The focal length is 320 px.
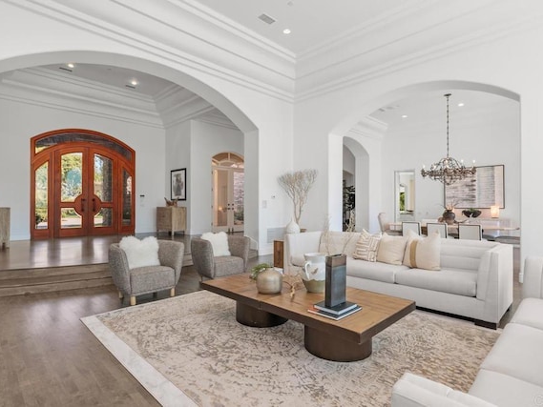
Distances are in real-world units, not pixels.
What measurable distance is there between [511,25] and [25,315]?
24.9 feet

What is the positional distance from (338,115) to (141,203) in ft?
20.8

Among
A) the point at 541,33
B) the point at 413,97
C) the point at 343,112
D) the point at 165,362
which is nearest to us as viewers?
the point at 165,362

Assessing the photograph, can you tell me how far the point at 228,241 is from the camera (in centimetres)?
533

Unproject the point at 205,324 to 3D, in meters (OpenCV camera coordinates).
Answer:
(-0.68, 1.26, 3.36)

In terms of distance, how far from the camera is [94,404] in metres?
2.06

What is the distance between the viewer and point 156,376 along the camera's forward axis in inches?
93.4

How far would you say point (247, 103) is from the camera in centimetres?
706

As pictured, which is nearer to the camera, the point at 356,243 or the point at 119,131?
the point at 356,243

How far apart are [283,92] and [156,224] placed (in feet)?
17.7

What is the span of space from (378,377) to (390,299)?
0.76 metres

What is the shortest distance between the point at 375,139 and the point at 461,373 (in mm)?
9599

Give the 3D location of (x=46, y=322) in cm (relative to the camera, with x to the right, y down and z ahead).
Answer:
(-236, 125, 344)

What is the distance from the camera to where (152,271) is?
4.18 metres

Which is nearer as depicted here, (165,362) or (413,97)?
(165,362)

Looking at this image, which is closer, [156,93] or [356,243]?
[356,243]

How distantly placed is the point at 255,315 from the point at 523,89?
5131 millimetres

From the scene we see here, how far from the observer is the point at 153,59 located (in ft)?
18.0

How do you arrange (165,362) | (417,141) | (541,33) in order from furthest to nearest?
(417,141) > (541,33) > (165,362)

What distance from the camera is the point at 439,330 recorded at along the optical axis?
3135 mm

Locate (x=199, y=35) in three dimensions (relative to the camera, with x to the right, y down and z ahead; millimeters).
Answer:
(-1270, -2988, 5777)

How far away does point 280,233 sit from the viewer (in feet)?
25.4

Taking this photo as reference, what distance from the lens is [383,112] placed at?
9505 millimetres
